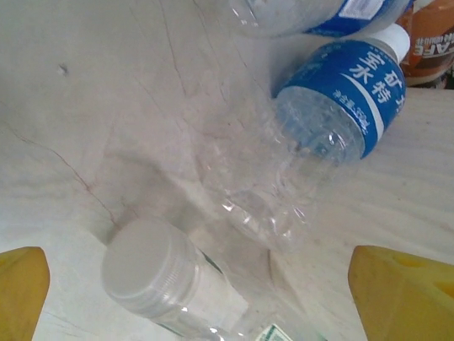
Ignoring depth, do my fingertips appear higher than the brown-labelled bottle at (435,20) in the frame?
no
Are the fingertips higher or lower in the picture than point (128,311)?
higher
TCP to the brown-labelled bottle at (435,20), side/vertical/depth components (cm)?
right by 16.7cm, up by 4.7cm, forward by 17.2cm
